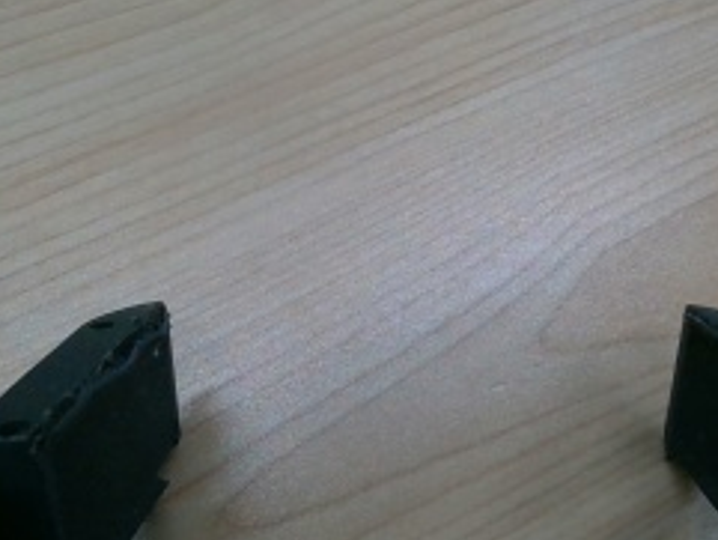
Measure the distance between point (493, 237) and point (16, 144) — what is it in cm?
9.9

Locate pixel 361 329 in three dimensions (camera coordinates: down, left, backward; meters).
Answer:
(0.011, -0.001, -0.113)

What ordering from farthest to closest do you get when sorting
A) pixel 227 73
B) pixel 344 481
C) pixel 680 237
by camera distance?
1. pixel 227 73
2. pixel 680 237
3. pixel 344 481

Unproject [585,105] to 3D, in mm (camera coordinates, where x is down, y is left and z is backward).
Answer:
(-35, -49, -141)

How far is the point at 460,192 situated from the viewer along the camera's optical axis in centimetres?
12.8

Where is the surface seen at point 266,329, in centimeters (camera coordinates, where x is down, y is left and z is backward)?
(1.1, 1.6, -11.3)

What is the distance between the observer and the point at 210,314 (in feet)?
0.376

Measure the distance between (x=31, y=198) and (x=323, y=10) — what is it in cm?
7.9

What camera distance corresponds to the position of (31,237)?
123 mm

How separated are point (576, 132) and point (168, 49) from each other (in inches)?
3.63

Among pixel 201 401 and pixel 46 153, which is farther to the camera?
pixel 46 153

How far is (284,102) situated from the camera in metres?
0.141

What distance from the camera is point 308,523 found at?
0.096 metres

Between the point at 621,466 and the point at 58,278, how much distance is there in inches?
4.04

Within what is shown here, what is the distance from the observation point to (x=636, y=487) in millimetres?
99

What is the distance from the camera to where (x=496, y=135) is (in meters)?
0.136

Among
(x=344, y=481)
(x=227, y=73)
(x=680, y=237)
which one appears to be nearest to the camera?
(x=344, y=481)

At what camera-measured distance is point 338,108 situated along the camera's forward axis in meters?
0.140

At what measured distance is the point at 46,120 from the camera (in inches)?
5.44

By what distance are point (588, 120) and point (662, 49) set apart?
3.1 centimetres

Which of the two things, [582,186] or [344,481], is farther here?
[582,186]
